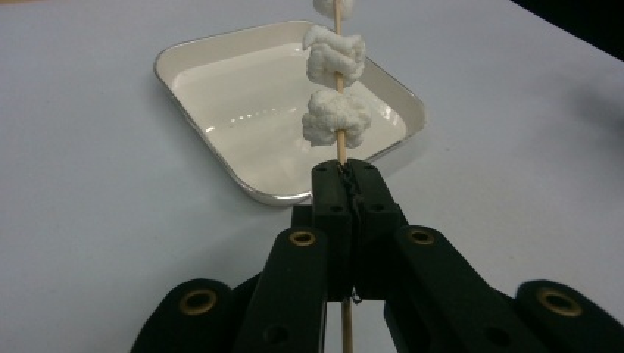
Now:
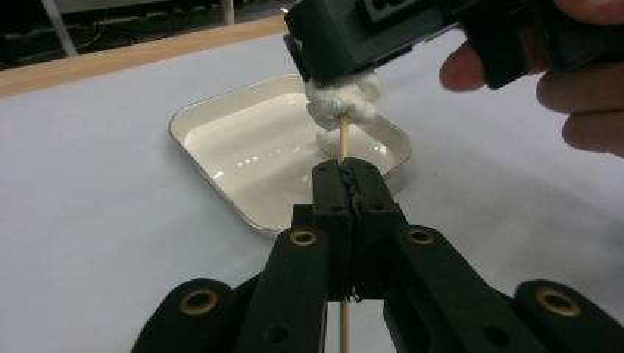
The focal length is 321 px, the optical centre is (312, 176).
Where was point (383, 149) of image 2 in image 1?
[393, 115]
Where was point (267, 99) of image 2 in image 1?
[269, 46]
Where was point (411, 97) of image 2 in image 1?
[427, 63]
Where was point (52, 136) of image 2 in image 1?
[15, 61]
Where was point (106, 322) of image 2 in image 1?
[68, 282]
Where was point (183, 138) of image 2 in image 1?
[170, 81]
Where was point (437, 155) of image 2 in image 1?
[451, 128]
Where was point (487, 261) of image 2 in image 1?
[495, 247]
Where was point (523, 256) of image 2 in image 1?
[532, 246]
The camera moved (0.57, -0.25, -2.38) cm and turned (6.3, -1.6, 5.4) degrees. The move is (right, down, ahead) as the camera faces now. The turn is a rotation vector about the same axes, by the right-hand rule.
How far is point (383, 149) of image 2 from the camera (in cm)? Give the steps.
Same point in image 1: (393, 115)
Lens distortion: small
With the camera's turn undone = (393, 115) rotated by (-6.3, 1.6, -5.4) degrees = (397, 143)
Shift in x = 397 − 383 = 14 px
Pixels from centre = 397 − 312 = 85 px
Depth = (focal length × move right − pixels from centre × move ahead) ÷ shift = (321 × 0.57 − 85 × (-2.38)) ÷ 14 = (182.97 − (-202.3)) ÷ 14 = 385.27 ÷ 14 = 27.5 cm
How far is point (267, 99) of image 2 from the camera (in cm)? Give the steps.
Same point in image 1: (269, 46)
Lens distortion: small
With the camera's turn undone = (269, 46) rotated by (-6.3, 1.6, -5.4) degrees = (270, 90)
Shift in y = 90 − 99 = -9 px, too small to triangulate
Depth ≈ 30.4 cm
